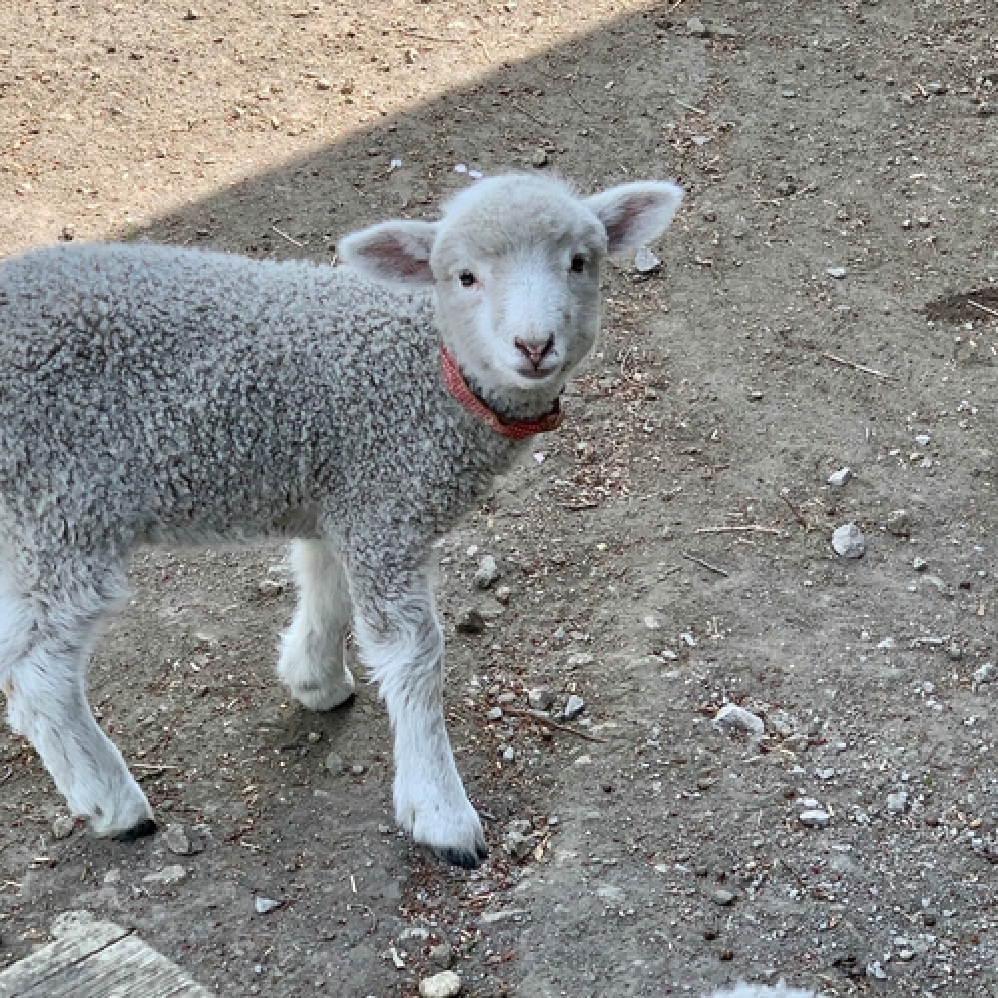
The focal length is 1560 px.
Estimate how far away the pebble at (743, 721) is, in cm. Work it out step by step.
Edges: (714, 717), (766, 734)
True span ≈ 16.4 cm
Span in the image = √((766 - 714)² + (734 - 717)²) = 55 px
Depth = focal length · true span / span in the image = 1560 · 16.4 / 55 = 465.2 cm
